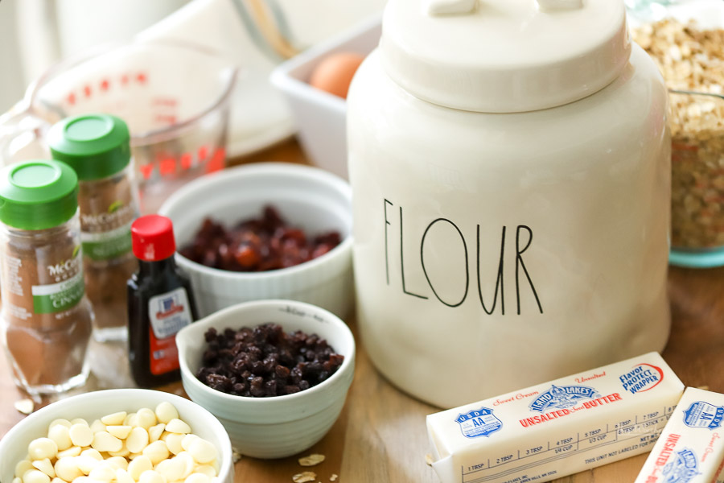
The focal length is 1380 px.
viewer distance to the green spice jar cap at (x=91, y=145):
66.9 cm
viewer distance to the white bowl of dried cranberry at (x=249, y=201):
77.8 cm
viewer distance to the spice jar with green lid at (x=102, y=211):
68.7 cm
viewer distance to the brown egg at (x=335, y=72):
78.8 cm
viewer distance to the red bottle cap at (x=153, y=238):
65.0 cm
